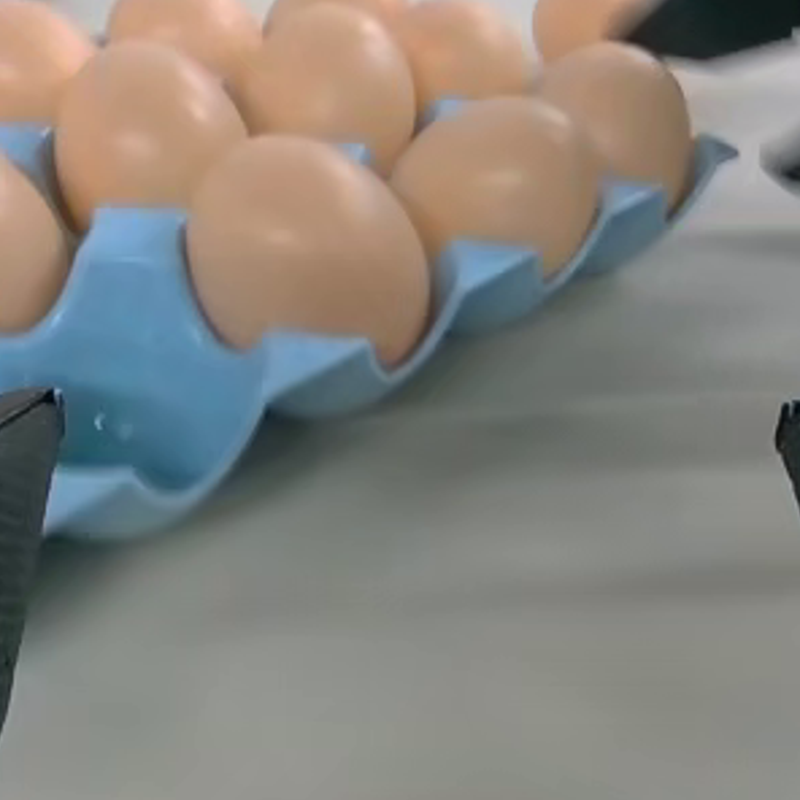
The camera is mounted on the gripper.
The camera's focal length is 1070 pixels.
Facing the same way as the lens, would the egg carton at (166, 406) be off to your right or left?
left
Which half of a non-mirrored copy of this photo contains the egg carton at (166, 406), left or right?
left
